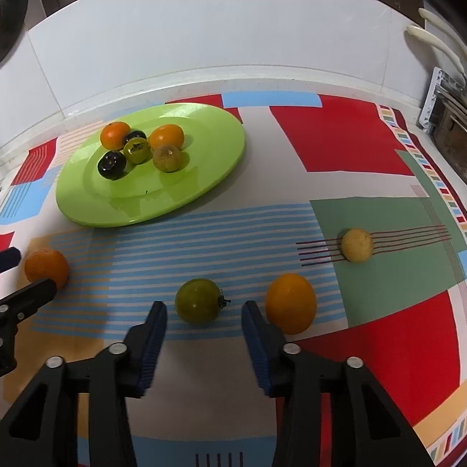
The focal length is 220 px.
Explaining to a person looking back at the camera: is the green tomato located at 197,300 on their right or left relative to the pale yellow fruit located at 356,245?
Right.
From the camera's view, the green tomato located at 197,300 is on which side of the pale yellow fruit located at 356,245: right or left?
Left.
